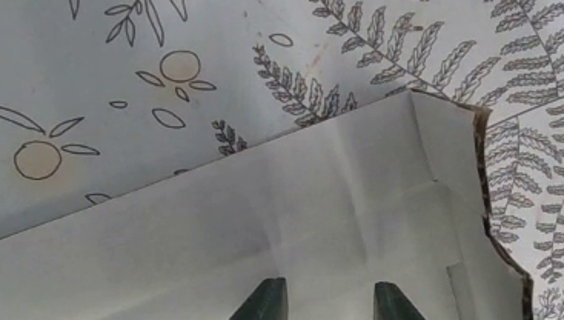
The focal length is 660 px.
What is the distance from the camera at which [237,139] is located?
0.146 metres

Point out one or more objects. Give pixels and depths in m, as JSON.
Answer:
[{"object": "paper box", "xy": [148, 250], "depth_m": 0.144}]

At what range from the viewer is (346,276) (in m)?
0.159

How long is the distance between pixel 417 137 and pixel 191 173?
2.14 inches

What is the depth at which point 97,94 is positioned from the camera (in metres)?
0.137

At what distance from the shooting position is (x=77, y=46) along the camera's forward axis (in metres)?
0.135

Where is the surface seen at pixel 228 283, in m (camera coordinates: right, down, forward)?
(-0.012, 0.028, 0.150)

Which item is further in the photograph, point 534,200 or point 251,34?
point 534,200

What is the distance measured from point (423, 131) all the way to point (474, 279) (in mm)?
42

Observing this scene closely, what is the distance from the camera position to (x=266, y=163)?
148 millimetres

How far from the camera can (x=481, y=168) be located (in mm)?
147

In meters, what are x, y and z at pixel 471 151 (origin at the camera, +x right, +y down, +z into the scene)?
(0.043, -0.002, 0.146)

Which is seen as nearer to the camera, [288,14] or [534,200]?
[288,14]

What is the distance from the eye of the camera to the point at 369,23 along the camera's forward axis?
149mm

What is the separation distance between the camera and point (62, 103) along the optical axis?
0.445 feet
